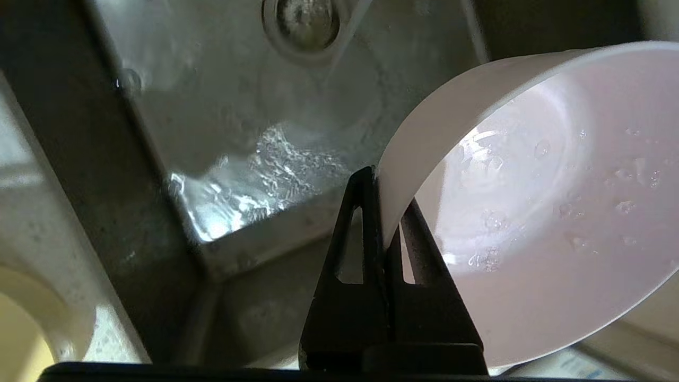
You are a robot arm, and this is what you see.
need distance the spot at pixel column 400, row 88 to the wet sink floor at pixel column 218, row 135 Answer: 25.7 centimetres.
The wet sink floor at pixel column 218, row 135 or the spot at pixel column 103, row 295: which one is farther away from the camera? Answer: The wet sink floor at pixel column 218, row 135.
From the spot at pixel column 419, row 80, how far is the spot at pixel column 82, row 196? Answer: 42.7 centimetres.
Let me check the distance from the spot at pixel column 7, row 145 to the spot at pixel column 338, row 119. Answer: 34.2 centimetres.
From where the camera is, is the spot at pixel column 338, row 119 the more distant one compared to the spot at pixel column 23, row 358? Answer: Yes.
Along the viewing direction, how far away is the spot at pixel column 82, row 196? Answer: 21.9 centimetres.
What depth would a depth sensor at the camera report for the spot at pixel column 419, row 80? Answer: 49.6 centimetres.
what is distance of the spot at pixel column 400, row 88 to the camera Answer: 48.9 centimetres.
